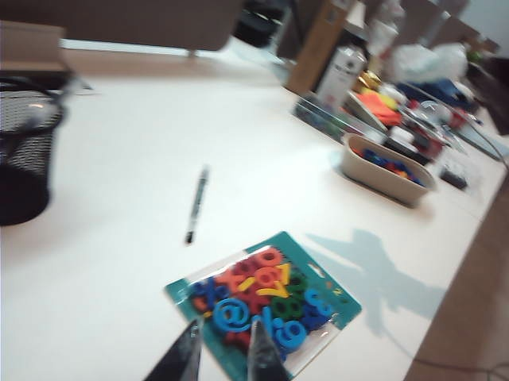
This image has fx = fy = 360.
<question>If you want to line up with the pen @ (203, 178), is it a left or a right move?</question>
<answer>left</answer>
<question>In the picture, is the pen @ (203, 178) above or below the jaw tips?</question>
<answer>above</answer>
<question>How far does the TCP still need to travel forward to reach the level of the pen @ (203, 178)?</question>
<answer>14 in</answer>
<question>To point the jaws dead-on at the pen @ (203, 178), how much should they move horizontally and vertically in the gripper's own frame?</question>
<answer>left: 3 in; down: 5 in</answer>
